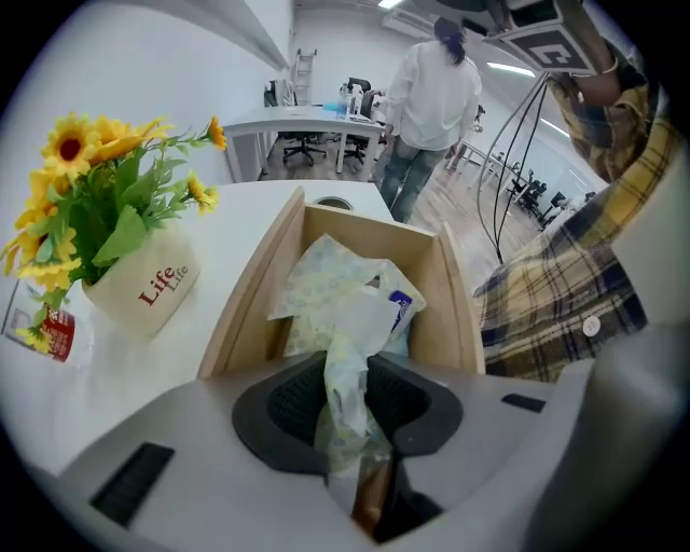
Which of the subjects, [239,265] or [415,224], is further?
[415,224]

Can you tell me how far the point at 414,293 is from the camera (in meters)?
0.115

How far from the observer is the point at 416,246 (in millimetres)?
134

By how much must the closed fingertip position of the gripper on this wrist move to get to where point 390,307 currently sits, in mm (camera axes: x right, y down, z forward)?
(24, -29, 2)

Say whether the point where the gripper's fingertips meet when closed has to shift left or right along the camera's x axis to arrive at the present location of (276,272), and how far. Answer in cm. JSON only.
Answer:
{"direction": "left", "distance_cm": 5.2}

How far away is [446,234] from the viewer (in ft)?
0.348

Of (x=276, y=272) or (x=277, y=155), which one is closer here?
(x=276, y=272)

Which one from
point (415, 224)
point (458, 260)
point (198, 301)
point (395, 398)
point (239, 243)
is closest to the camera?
point (395, 398)

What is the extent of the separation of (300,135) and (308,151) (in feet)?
0.928

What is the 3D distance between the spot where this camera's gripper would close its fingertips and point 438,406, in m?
0.073

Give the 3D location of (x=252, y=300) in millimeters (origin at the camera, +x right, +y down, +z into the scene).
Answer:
(-46, 13, 74)

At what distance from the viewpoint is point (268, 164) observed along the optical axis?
5.844 feet

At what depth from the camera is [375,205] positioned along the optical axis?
25.7 centimetres

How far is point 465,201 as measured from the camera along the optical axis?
2018mm

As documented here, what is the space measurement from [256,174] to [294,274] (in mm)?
1926

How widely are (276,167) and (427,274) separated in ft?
7.528

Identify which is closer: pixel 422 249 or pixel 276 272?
pixel 276 272

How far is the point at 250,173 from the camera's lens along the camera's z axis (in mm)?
1286

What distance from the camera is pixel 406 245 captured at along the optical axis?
135 mm

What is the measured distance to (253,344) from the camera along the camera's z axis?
0.079 m

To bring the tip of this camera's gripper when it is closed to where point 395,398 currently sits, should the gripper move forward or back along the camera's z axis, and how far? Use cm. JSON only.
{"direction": "back", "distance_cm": 4.4}

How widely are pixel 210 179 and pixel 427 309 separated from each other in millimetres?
1047

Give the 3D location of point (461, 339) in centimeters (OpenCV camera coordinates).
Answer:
(6.3, 3.6, 7.4)

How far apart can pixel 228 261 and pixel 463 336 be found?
0.223 meters

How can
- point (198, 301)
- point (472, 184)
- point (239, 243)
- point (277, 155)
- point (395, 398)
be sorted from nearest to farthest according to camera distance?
point (395, 398)
point (198, 301)
point (239, 243)
point (277, 155)
point (472, 184)

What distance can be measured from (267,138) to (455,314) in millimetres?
2744

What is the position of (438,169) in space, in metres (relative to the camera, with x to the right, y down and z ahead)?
(1.765, -1.983, 2.540)
